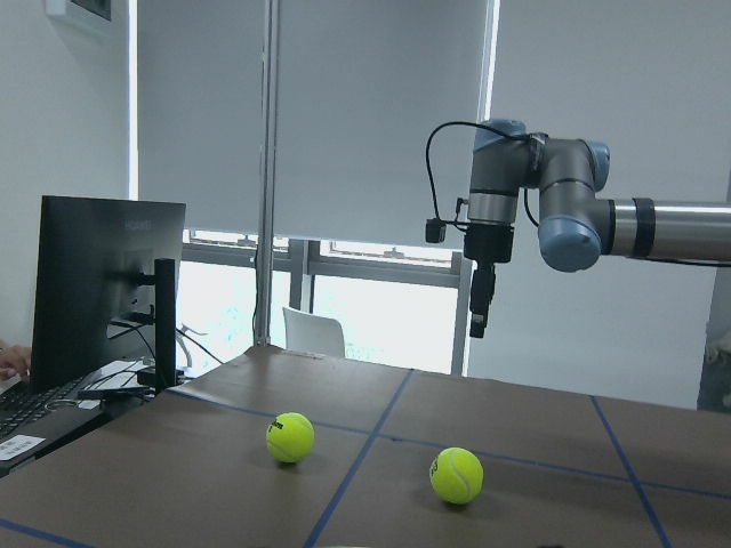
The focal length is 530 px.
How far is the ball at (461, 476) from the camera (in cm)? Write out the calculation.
True span ≈ 6.5 cm
Endpoints: (430, 476), (482, 476)
Span in the image = 482 − 430 = 52 px
Depth = focal length × true span / span in the image = 530 × 6.5 / 52 = 66.2 cm
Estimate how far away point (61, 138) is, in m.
2.225
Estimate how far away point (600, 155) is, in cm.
74.2
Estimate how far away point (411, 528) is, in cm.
62.2
